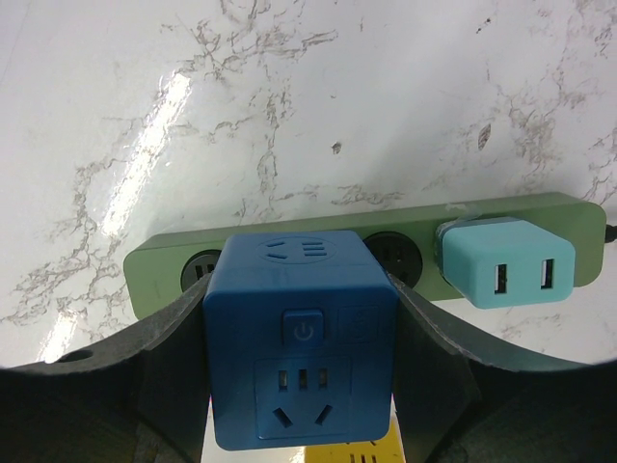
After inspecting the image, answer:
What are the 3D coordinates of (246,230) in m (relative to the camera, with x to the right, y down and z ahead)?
(-0.034, -0.001, 0.212)

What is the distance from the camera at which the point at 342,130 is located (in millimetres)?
205

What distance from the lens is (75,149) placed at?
0.691ft

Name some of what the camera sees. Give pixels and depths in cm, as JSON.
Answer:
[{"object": "blue plug", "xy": [304, 386], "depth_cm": 11.8}, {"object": "green power strip", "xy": [160, 270], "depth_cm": 19.7}]

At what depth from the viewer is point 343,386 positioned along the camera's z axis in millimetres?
118

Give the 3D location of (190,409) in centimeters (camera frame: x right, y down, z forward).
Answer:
(-3.2, 4.9, 10.4)

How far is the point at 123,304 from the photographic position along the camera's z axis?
235 mm

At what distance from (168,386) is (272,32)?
17.5cm

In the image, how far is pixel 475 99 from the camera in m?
0.20

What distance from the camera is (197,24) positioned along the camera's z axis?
0.19 m

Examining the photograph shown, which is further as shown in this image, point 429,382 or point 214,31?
point 214,31

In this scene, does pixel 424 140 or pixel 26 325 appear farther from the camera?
pixel 26 325

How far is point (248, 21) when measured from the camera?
0.19 m

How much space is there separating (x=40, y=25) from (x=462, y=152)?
234mm

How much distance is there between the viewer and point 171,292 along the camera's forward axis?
0.20 meters

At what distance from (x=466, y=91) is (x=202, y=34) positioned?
5.56 inches

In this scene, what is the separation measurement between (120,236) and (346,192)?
0.447 ft

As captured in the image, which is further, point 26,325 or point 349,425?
point 26,325
